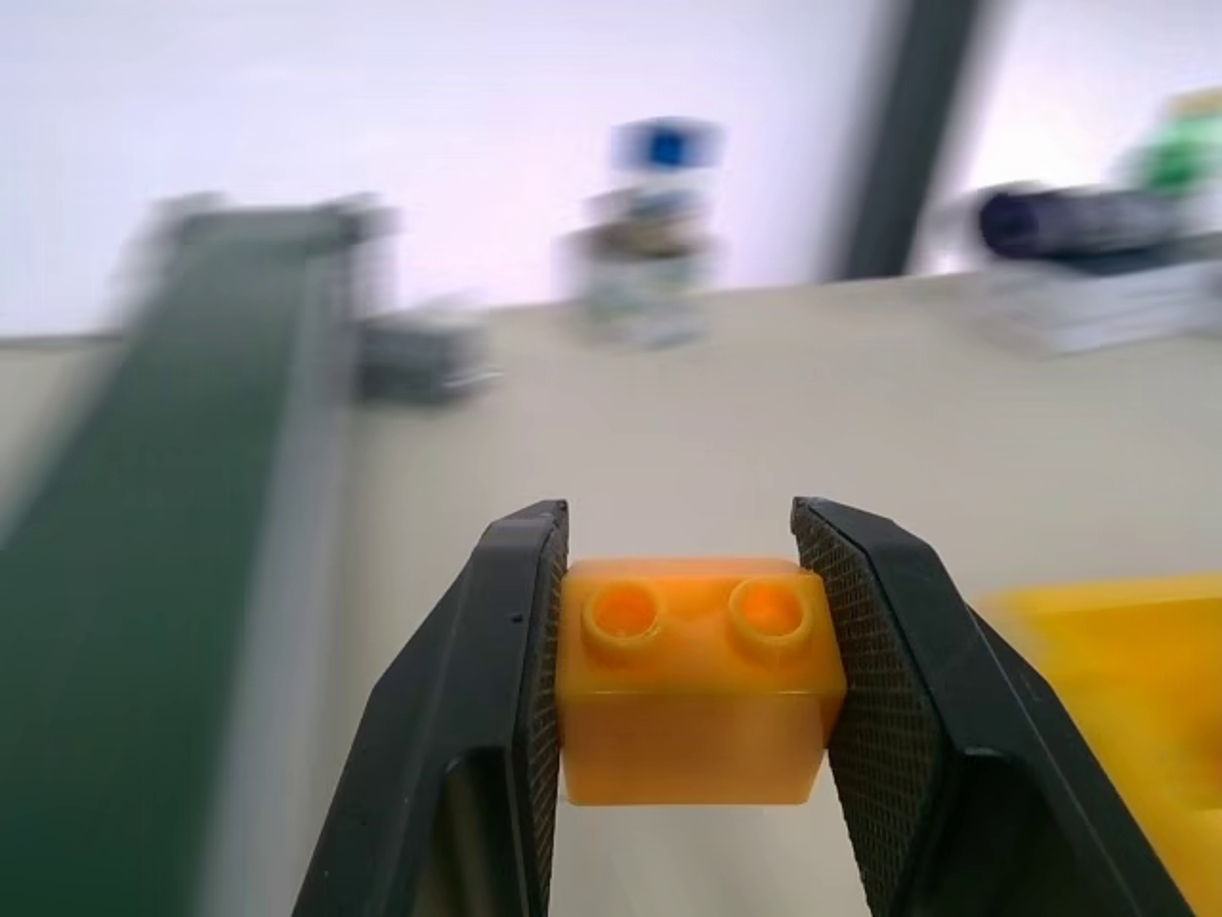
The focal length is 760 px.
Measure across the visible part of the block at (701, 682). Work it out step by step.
Real span ≈ 2.9 cm
Endpoints: (700, 558), (702, 803)
Span in the image = √((702 − 700)² + (803 − 558)²) = 245 px
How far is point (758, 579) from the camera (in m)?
0.084
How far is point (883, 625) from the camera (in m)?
0.071
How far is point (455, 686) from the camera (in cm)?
6.4
